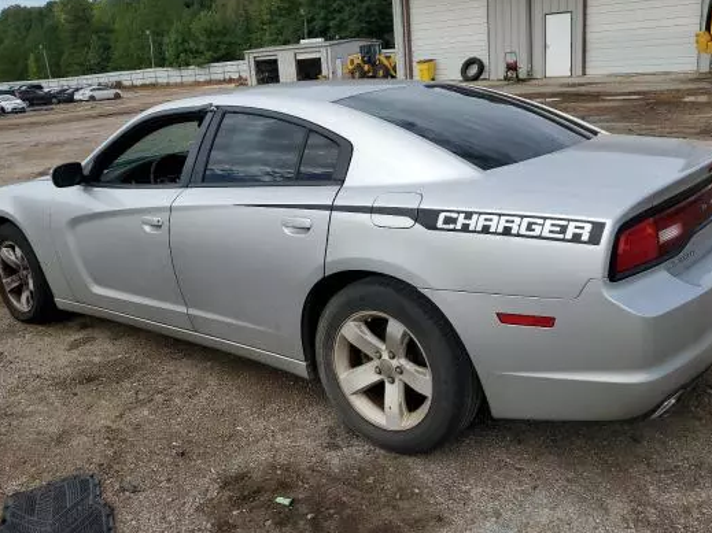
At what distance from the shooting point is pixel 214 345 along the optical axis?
11.8ft

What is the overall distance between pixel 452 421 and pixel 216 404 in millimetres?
1328

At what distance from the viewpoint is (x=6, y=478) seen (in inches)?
119

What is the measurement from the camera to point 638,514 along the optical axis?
99.0 inches

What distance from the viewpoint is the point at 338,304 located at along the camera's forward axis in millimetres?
2937

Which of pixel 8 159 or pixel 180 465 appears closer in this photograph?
pixel 180 465

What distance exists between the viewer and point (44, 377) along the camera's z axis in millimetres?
4020

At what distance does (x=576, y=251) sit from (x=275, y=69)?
4705 cm

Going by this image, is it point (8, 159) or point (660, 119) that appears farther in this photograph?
point (8, 159)

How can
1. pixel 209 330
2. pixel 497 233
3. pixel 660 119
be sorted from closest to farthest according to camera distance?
1. pixel 497 233
2. pixel 209 330
3. pixel 660 119

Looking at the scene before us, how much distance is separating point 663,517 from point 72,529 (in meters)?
2.07

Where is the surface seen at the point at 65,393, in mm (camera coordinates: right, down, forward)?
(-1517, 665, 3806)

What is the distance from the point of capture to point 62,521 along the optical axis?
8.90ft

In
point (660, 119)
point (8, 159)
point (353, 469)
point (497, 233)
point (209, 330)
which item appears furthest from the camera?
point (8, 159)

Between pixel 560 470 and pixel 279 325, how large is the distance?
1294 millimetres

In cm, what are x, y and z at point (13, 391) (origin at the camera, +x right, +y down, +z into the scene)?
(-182, 66, 388)

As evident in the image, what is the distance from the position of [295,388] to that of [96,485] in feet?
3.51

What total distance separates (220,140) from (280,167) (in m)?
0.46

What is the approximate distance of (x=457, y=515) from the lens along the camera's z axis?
8.50ft

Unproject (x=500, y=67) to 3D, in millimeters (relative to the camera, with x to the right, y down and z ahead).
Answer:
(5377, -7429, 27152)

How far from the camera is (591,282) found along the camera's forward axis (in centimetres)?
232

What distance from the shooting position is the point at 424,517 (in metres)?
2.59

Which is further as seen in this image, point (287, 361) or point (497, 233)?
point (287, 361)
